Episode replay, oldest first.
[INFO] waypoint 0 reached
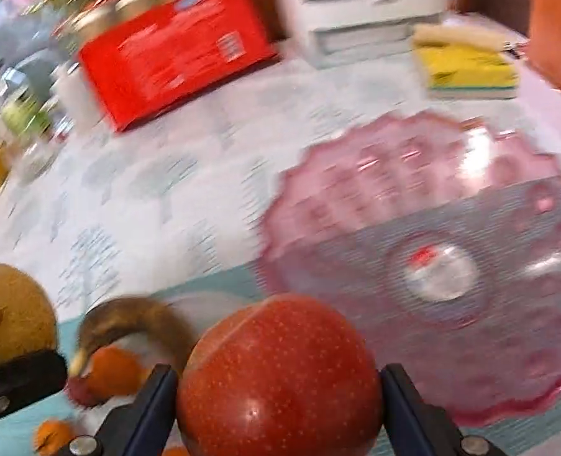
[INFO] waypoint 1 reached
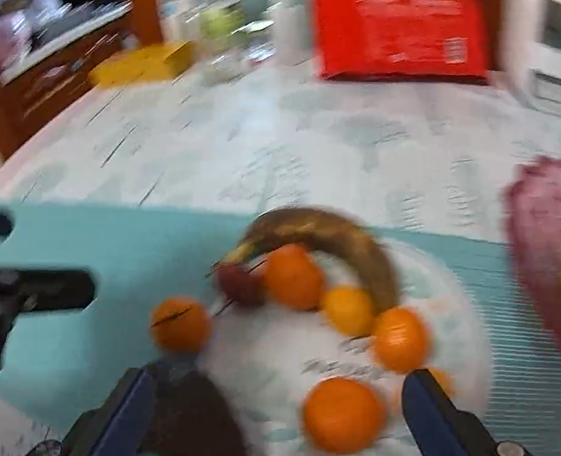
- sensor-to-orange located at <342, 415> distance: 175 mm
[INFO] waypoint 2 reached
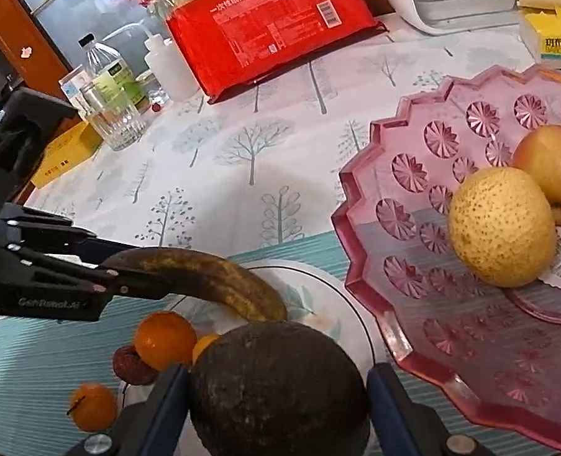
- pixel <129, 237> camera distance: 405 mm
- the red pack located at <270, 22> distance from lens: 496 mm
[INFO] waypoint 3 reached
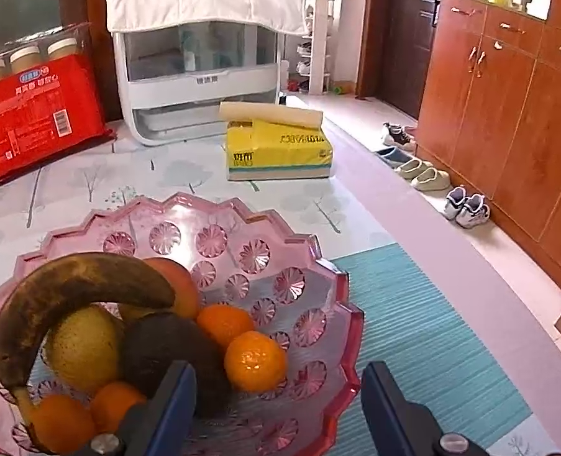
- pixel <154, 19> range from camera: 434 mm
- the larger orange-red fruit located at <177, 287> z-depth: 254 mm
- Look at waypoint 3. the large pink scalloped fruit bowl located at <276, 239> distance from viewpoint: 308 mm
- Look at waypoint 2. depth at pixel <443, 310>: 177 mm
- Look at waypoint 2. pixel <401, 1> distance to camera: 466 mm
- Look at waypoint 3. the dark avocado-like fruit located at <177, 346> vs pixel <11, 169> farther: Pixel <11, 169>
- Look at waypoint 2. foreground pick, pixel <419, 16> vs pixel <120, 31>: Pixel <419, 16>
